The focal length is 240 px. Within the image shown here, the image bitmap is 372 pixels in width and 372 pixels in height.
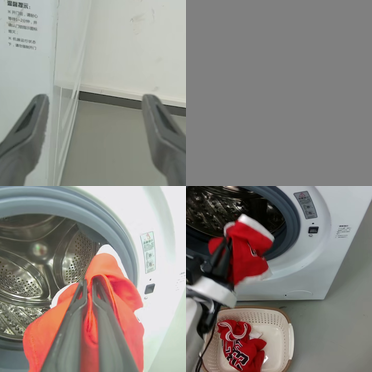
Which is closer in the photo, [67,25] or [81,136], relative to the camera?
[67,25]

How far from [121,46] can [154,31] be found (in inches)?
5.12

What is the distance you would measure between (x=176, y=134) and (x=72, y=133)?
0.765 meters

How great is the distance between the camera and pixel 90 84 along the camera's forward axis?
974mm

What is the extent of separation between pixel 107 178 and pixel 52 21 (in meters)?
0.569

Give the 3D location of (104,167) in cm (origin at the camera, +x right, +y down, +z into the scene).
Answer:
(3.6, 22.5, 73.0)

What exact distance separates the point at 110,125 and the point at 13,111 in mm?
633

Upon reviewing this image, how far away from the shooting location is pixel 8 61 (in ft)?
0.845

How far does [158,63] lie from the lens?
89.5cm

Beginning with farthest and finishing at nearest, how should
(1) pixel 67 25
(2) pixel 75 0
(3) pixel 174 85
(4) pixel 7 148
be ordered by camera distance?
1. (3) pixel 174 85
2. (2) pixel 75 0
3. (1) pixel 67 25
4. (4) pixel 7 148

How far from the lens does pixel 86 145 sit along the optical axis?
2.624 ft

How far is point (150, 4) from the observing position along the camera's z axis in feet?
2.594

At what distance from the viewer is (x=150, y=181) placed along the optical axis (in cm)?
70.5

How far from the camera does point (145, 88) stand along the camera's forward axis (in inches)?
37.45

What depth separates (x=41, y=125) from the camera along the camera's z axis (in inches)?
3.88

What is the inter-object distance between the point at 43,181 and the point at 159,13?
26.29 inches

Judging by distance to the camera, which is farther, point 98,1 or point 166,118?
point 98,1

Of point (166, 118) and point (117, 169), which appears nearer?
point (166, 118)

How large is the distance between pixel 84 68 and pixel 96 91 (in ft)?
0.367

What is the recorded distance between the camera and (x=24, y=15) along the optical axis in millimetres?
229

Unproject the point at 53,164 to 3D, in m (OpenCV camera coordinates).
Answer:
(-0.067, 0.121, 0.406)

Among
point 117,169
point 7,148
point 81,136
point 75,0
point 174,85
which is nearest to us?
point 7,148

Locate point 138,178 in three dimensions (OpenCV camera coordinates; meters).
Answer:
(0.135, 0.253, 0.709)
